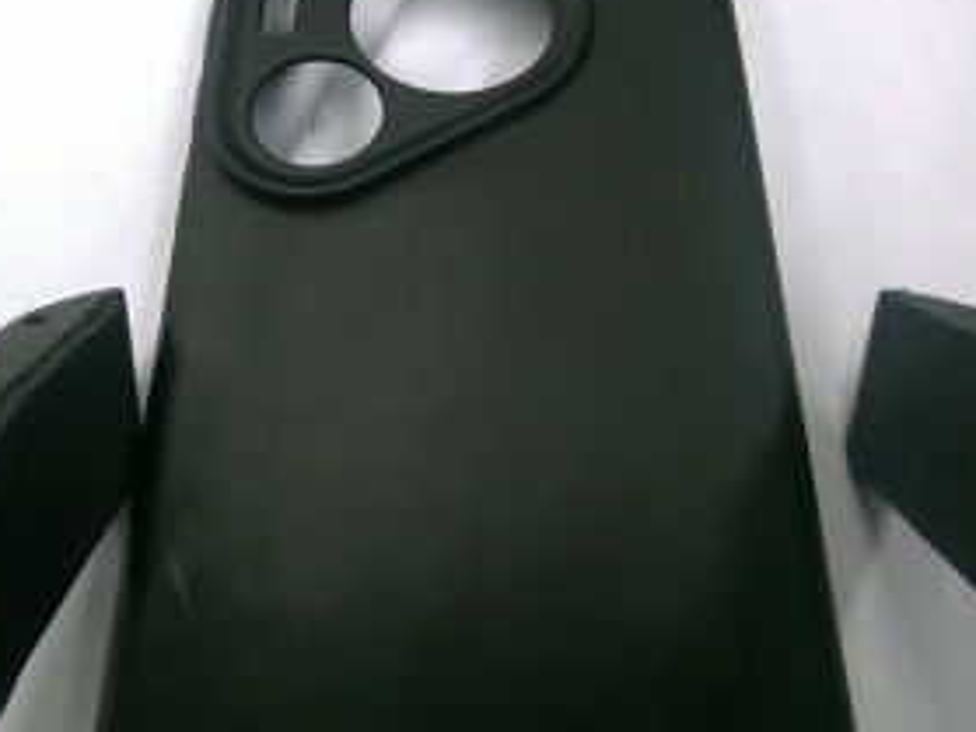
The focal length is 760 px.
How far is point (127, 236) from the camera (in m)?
0.109
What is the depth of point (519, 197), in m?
0.097
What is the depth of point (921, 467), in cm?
7.7
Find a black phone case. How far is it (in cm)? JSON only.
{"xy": [477, 534], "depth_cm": 8.3}
